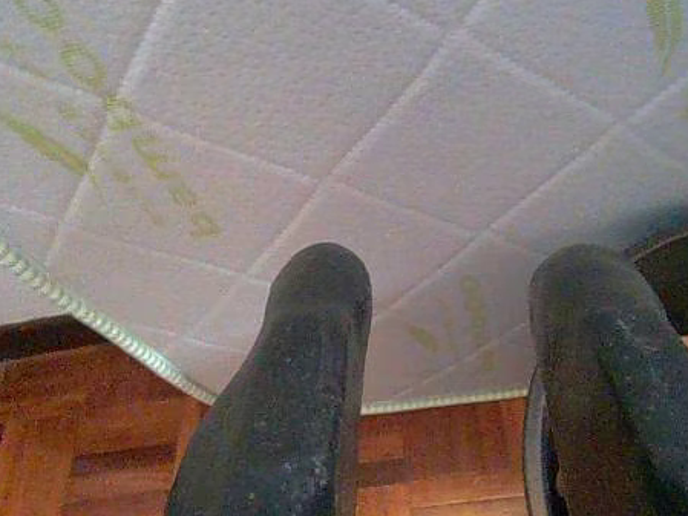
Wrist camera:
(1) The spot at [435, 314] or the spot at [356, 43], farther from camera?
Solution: The spot at [435, 314] is deeper.
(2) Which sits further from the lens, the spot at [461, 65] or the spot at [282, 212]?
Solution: The spot at [282, 212], it's more distant.
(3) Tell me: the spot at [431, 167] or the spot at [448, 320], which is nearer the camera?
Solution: Should be the spot at [431, 167].
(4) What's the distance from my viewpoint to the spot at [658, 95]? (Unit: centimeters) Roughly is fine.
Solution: About 28 cm.
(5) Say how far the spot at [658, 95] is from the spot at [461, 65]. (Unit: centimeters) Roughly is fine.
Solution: Roughly 10 cm in a straight line.
